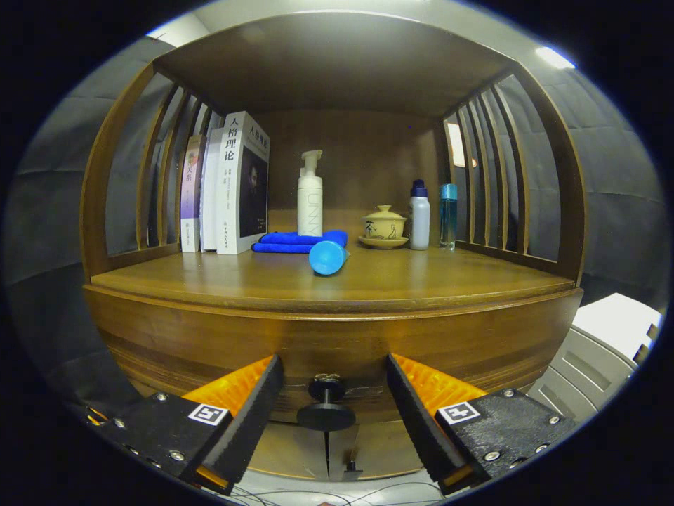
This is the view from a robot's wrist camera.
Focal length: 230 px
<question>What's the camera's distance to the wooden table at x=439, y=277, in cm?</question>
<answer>19.8 cm</answer>
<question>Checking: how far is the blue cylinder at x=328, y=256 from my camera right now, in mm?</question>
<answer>211 mm</answer>
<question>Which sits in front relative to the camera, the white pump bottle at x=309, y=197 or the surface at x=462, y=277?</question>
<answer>the surface at x=462, y=277</answer>
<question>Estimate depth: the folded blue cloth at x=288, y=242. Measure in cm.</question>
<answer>34.4 cm</answer>
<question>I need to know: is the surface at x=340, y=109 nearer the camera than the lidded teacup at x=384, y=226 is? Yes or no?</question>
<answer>no</answer>
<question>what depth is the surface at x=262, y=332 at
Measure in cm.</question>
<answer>13.4 cm</answer>
